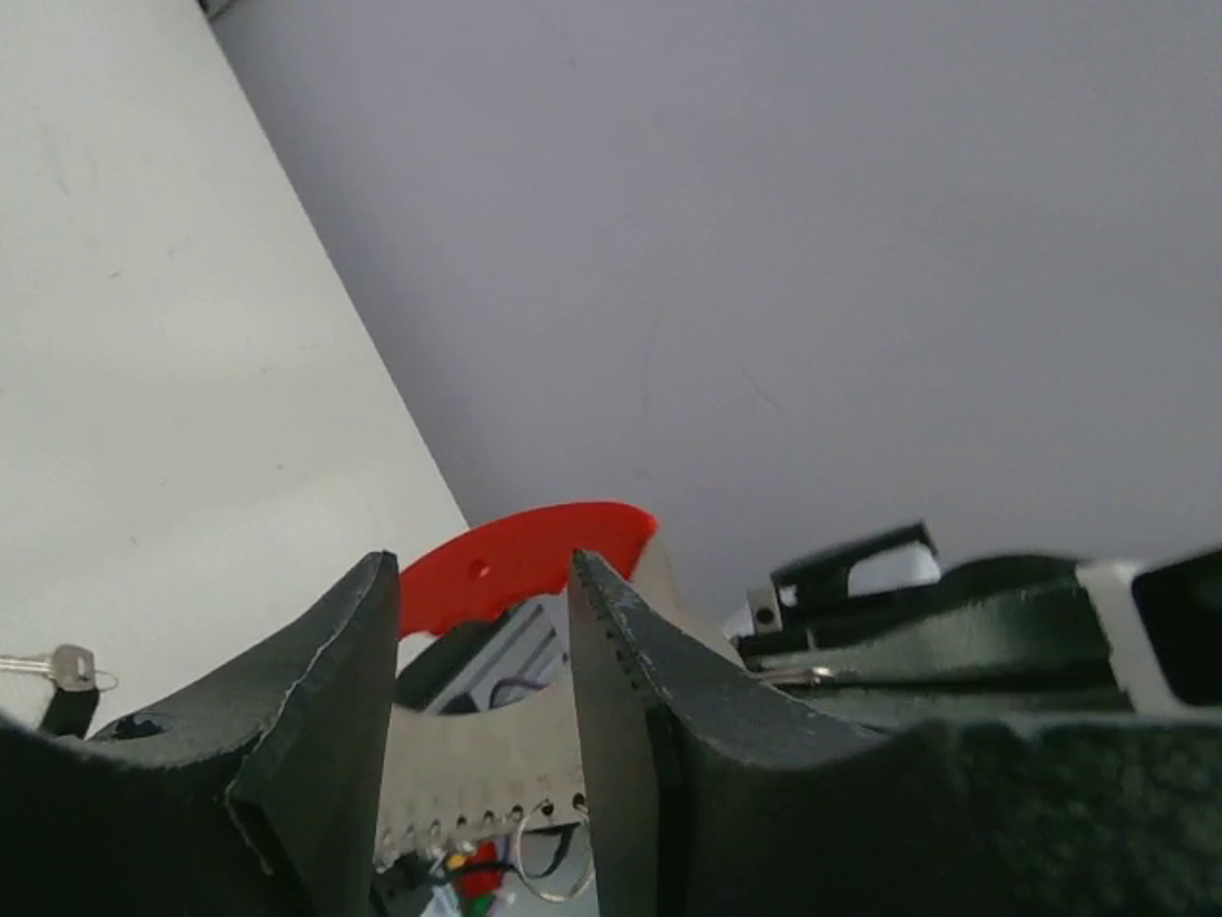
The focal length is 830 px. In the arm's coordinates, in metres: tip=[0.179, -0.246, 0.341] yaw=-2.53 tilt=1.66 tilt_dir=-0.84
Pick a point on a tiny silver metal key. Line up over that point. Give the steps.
Tiny silver metal key: at (62, 667)
Where the gripper would land: left of the image
Error right in the image ≈ 0.059 m
Error up in the image ≈ 0.143 m
Image right, in the arm's axes = (cos(yaw), sin(yaw)) = (cos(-2.53), sin(-2.53)) = (-0.819, -0.574)
Image up, in the arm's axes = (-sin(yaw), cos(yaw)) = (0.574, -0.819)
Move = error right * image right + error up * image up = 0.059 * (-0.819, -0.574) + 0.143 * (0.574, -0.819) = (0.034, -0.151) m
New position = tip + move = (0.179, -0.246) + (0.034, -0.151) = (0.213, -0.397) m
Distance to move = sqrt(0.034^2 + (-0.151)^2) = 0.155 m
Already lined up (within 0.02 m)? 0.155 >= 0.02, so no
